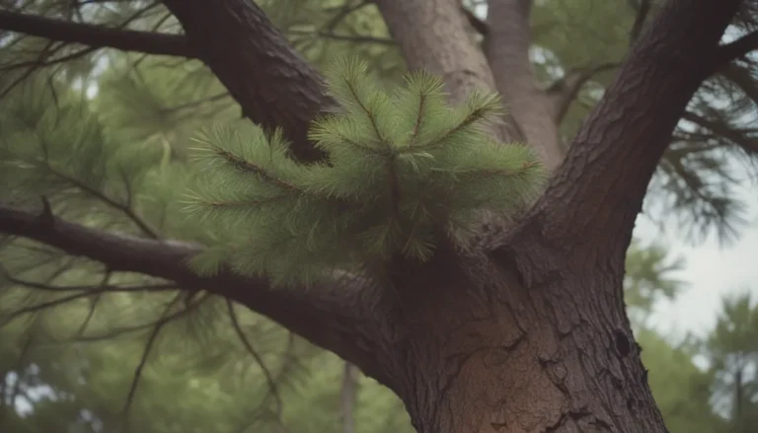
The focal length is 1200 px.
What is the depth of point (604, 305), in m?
1.524
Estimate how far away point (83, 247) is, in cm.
167.1
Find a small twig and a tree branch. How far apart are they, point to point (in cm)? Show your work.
Small twig: pixel (255, 356), depth ~ 193.6 cm
Tree branch: pixel (572, 88), depth ~ 198.7 cm
Gap across the image ~ 68.1 cm
Depth gap = 198.7 - 193.6 = 5.1 cm
Total distance = sqrt(gap across the image**2 + depth gap**2) = sqrt(68.1**2 + 5.1**2) = 68.3 cm
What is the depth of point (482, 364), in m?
1.458
